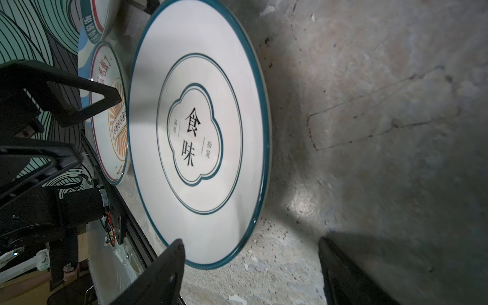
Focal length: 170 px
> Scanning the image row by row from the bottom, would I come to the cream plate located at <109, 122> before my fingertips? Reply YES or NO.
NO
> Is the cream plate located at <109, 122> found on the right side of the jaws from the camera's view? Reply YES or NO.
NO
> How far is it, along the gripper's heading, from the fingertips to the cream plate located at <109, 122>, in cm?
24.7
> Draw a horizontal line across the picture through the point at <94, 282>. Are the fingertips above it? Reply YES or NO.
YES
